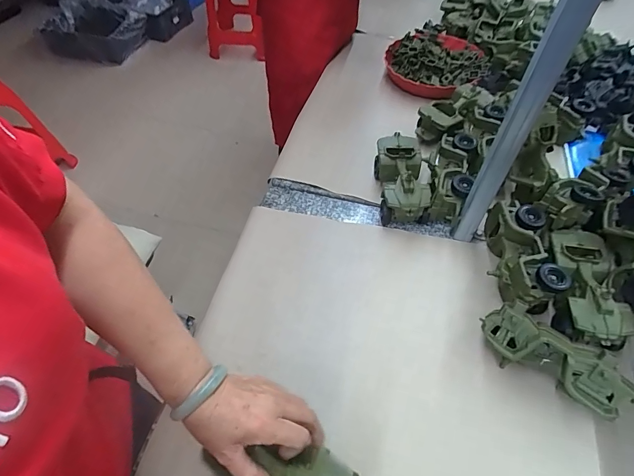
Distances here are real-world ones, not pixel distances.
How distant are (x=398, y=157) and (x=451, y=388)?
0.40 metres

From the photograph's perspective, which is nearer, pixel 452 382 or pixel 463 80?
pixel 452 382

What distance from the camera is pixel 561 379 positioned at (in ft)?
1.67

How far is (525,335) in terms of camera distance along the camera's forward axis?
50.3 cm

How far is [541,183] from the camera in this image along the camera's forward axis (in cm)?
65.7

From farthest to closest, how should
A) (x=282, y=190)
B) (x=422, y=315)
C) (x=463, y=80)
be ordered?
(x=463, y=80) → (x=282, y=190) → (x=422, y=315)

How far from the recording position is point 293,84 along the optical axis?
3.412 ft

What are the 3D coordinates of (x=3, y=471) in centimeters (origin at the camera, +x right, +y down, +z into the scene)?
(-13.7, 10.2, 16.8)

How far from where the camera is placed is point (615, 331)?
1.660 ft

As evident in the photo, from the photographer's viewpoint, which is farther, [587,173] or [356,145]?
[356,145]

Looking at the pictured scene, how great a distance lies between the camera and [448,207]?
655mm

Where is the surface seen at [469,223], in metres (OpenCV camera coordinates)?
(0.258, -0.025, 0.647)

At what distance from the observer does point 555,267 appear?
1.806 feet

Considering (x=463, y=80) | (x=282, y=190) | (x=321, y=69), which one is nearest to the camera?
(x=282, y=190)

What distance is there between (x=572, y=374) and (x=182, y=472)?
0.50 metres

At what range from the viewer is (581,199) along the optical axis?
595mm

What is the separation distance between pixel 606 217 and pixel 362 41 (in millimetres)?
809

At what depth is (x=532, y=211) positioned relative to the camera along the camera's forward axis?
61.6 cm

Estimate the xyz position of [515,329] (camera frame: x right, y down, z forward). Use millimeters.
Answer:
(261, 120, 505)

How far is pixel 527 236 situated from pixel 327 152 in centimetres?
65.8

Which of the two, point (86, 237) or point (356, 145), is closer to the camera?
point (86, 237)

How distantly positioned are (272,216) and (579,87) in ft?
2.55

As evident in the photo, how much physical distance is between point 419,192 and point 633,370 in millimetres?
396
